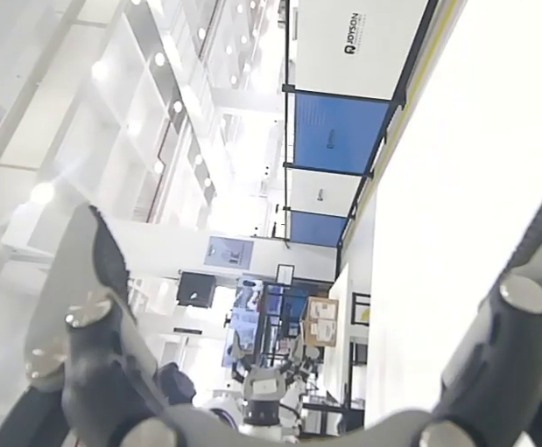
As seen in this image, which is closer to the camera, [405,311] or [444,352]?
[444,352]

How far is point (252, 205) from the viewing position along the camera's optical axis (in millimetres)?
6125

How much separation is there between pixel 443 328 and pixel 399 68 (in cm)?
289.5

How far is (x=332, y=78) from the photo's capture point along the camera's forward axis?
122.84 inches

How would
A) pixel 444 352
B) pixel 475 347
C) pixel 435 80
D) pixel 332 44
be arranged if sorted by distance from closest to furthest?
1. pixel 475 347
2. pixel 444 352
3. pixel 435 80
4. pixel 332 44

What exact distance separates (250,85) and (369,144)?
2746 millimetres

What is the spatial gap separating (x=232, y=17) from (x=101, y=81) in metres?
2.152

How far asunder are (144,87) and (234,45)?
1.456m

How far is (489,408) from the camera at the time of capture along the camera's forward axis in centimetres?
6.5

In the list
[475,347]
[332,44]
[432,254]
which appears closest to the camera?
[475,347]

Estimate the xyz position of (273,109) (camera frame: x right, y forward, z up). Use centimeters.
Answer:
(12.4, 588.6, 175.9)

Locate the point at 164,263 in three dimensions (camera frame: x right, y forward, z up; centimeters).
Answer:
(-136.8, 564.2, -49.8)

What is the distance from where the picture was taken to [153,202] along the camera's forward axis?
6.298 metres

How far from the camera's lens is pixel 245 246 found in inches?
226.94

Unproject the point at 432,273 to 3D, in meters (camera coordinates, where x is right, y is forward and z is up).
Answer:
(0.210, 0.488, -0.059)

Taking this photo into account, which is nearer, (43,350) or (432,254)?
(43,350)

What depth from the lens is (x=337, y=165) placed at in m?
4.274

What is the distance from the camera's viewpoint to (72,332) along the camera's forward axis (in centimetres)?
8.6

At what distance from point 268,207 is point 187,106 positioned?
1.966 meters

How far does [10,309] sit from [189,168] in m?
2.929

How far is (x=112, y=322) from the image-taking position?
0.284 ft

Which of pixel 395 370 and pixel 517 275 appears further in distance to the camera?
pixel 395 370

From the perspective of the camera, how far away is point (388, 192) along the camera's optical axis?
821mm
